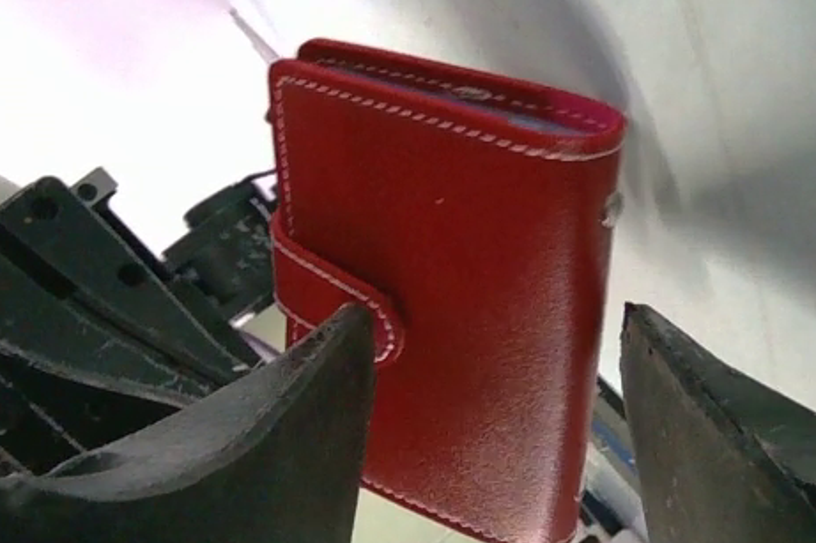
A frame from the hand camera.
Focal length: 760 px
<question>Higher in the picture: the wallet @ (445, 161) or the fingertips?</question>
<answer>The wallet @ (445, 161).</answer>
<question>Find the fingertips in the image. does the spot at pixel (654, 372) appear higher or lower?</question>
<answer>Lower.</answer>
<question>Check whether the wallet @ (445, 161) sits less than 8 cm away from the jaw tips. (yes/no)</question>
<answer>Yes.</answer>
